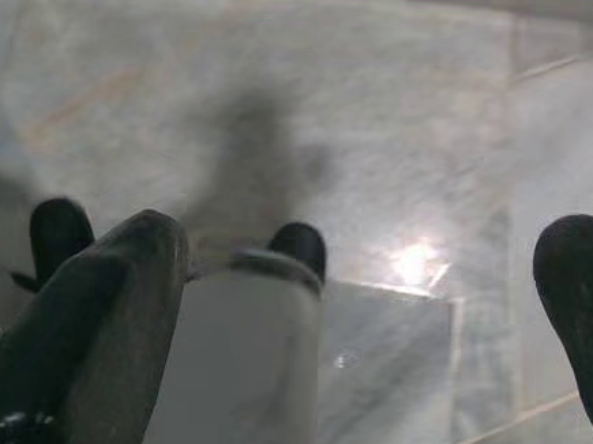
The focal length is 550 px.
<question>What's the camera's distance to pixel (128, 289)? Measure in centimeters.</question>
<answer>7.3 cm</answer>
<question>What's the camera's distance to pixel (515, 15)? Measure in centimeters.</question>
<answer>57.9 cm</answer>
<question>What's the camera's distance to pixel (94, 83)? Measure in centimeters.</question>
<answer>63.5 cm</answer>
<question>What's the camera's distance to pixel (436, 38)? Measure in centimeters.</question>
<answer>59.1 cm</answer>
<question>What's the camera's distance to pixel (277, 154)? Measure in centimeters.</question>
<answer>62.0 cm</answer>
<question>What's the camera's distance to pixel (57, 44)? Measure in centimeters.</question>
<answer>63.6 cm</answer>
<question>If you stretched a string from pixel (57, 44) straight to pixel (277, 154), how long would it be? Measure in centimeters.</question>
<answer>28.5 cm</answer>
